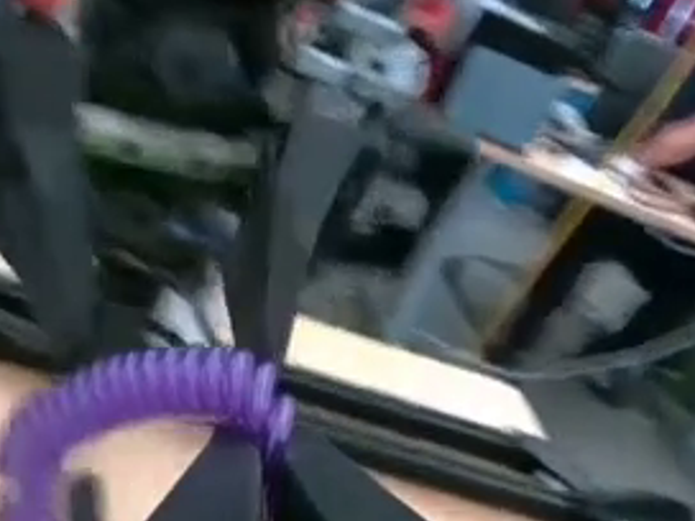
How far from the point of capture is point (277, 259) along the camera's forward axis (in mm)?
204

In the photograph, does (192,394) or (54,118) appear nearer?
(192,394)

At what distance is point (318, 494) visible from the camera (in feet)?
0.27

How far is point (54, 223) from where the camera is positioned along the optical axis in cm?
18.1

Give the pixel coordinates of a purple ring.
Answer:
[134,450]

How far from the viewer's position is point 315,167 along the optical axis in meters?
0.23

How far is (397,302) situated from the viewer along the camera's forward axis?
9.419 feet

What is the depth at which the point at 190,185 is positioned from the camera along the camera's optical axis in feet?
0.80

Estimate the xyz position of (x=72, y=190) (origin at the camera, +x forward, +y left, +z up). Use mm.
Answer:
(188, 65, 17)

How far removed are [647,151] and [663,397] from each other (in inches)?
44.10

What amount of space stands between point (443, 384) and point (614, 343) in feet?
8.38

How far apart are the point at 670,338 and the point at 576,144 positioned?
3.353 ft

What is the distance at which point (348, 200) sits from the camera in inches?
9.65

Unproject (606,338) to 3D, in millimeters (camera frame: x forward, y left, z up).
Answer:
(3122, -888, -283)

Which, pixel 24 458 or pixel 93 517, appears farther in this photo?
pixel 93 517

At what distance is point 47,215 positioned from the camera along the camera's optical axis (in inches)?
7.13

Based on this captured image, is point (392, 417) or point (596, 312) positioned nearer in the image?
point (392, 417)

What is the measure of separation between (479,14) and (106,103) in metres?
1.93
